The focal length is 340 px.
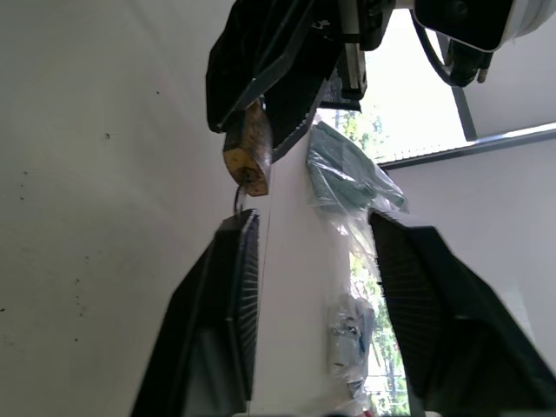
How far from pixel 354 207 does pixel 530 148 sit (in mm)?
637

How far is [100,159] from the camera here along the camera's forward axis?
169 mm

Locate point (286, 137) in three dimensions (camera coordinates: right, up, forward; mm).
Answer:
(5, 29, 133)

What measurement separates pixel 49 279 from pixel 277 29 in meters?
0.126

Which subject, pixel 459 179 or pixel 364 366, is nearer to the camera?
pixel 364 366

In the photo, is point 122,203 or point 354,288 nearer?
point 122,203

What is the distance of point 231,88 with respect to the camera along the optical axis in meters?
0.099

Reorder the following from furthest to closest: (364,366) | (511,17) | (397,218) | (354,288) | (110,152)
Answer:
(354,288) > (364,366) > (110,152) > (511,17) > (397,218)

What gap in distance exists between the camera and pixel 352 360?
445mm

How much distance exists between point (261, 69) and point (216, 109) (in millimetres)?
18

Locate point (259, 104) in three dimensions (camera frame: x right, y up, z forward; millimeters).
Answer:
(-4, 34, 110)

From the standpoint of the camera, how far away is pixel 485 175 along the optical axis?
88.0 centimetres

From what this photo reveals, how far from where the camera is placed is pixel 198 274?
72mm

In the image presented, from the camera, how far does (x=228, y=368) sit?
66 mm

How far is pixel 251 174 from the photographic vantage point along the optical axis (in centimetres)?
11.0

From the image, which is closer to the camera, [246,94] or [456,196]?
[246,94]

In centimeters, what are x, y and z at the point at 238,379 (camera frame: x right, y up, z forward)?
(-0.7, -3.4, 6.8)

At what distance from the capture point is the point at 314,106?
147 mm

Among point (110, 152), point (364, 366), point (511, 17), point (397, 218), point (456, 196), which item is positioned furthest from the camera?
point (456, 196)

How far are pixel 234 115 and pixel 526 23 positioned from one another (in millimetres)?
122

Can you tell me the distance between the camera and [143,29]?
21.8 centimetres

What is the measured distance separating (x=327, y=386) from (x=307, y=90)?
39.0 cm

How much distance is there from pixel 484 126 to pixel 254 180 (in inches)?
39.00
